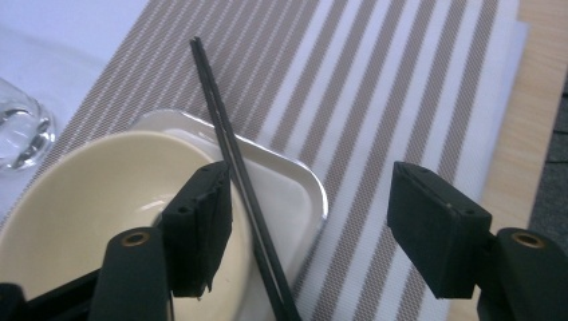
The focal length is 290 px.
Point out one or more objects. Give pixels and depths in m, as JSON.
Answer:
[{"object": "square white plate", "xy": [288, 181], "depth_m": 0.199}, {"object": "cream bowl", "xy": [101, 194], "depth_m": 0.166}]

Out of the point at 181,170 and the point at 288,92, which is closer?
the point at 181,170

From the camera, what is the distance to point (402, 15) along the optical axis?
235 mm

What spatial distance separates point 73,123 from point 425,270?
0.874 feet

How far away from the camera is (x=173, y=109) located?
22.7cm

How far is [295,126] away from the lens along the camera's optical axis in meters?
0.214

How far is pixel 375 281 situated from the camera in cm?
17.7

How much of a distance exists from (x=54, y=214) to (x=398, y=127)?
21.5 centimetres

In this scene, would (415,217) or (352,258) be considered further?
(352,258)

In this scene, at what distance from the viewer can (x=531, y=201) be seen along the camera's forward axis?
19.8 cm

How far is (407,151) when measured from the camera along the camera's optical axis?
0.200 m

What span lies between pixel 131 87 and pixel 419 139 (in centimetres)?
22.8

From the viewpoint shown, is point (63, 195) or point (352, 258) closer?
point (63, 195)

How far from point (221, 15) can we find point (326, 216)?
0.638 feet

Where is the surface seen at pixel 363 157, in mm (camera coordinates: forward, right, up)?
(201, 56, 3)

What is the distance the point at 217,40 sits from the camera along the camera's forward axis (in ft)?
0.805

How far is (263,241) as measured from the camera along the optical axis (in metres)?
0.178

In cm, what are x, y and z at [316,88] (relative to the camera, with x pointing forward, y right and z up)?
(22.2, 2.6, 5.6)
